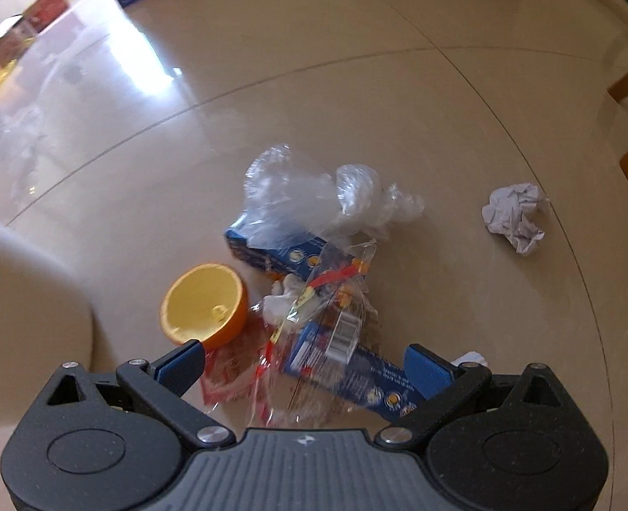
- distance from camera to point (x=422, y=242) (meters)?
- 0.274m
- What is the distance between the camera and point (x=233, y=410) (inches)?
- 9.4in
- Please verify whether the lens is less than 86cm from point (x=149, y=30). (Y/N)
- Y
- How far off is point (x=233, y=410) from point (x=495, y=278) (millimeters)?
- 267mm
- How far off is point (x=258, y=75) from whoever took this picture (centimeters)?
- 35.9cm
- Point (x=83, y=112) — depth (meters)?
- 0.399m
